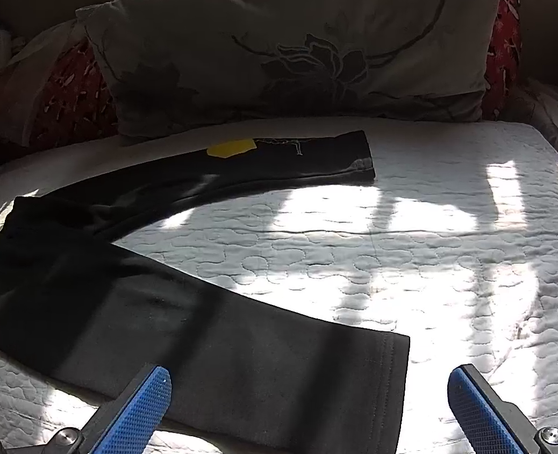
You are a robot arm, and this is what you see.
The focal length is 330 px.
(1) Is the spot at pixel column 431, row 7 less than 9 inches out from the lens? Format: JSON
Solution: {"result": false}
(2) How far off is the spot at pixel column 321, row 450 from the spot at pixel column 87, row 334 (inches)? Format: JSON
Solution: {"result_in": 8}
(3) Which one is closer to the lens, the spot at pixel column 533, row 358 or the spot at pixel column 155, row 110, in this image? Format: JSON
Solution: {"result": "spot at pixel column 533, row 358"}
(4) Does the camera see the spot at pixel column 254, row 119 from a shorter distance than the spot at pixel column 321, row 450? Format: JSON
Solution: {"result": false}
